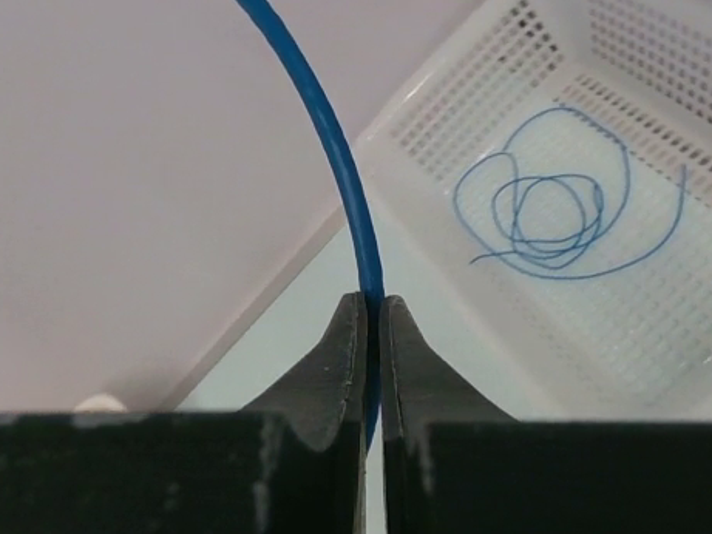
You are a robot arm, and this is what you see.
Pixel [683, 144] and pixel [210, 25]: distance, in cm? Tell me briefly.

The distance is about 38.8 cm.

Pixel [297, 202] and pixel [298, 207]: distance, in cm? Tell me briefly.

The distance is about 0.7 cm.

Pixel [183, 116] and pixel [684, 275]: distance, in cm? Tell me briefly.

The distance is about 42.1 cm.

